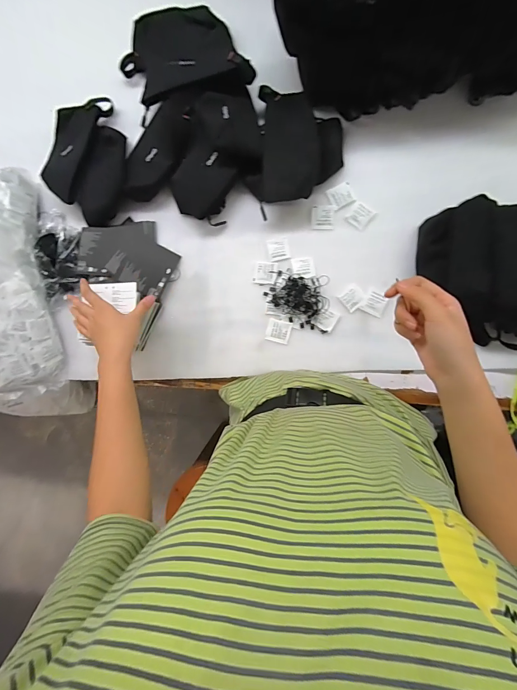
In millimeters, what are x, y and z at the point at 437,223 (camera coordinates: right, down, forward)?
(286, -193, 498)

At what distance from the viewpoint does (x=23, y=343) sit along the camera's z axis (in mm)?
583

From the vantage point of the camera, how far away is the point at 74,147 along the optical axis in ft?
1.991

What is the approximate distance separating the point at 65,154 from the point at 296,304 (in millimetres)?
535

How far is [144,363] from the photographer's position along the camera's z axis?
1.964ft

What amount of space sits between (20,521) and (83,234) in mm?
1636

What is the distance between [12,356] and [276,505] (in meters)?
0.604

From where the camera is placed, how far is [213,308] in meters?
0.585

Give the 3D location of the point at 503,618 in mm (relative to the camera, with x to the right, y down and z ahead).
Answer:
(133, 148, 169)

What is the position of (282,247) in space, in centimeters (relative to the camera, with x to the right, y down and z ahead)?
(4.4, -17.6, 56.5)

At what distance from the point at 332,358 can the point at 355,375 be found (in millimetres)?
50

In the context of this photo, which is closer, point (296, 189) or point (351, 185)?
point (296, 189)

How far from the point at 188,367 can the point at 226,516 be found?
0.396 m

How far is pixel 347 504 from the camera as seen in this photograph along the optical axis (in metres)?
0.229

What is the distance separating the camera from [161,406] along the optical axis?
1.387 m

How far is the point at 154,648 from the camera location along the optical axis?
162 millimetres

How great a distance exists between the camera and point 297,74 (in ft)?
1.791

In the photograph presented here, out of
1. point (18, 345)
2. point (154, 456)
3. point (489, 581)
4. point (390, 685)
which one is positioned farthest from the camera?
point (154, 456)

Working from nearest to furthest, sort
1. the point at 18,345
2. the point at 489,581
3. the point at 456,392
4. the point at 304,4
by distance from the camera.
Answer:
the point at 489,581 → the point at 456,392 → the point at 304,4 → the point at 18,345

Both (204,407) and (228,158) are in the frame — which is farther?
(204,407)

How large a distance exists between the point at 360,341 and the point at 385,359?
0.052 m

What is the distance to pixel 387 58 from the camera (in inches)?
19.70

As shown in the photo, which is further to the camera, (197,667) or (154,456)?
(154,456)
